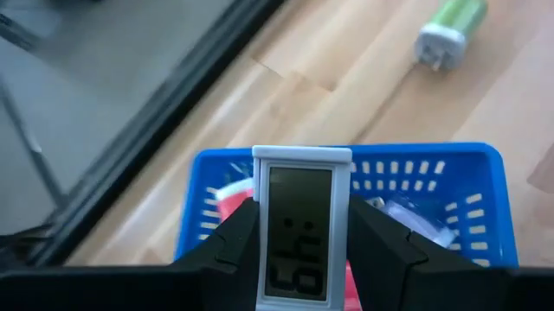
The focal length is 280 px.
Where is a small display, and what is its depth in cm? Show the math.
Position in the image: (299, 204)
Endpoints: (267, 232), (328, 235)
Apparent size = sqrt((328 - 267)^2 + (235 - 232)^2) = 61 px
True size: about 2.0 cm
Distance from the camera = focal length * true size / apparent size = 280 * 2.0 / 61 = 9.2 cm
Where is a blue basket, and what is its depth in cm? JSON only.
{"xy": [447, 174], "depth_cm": 14.0}
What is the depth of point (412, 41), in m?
0.207
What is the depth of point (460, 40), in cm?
16.7
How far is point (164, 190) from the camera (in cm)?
24.0
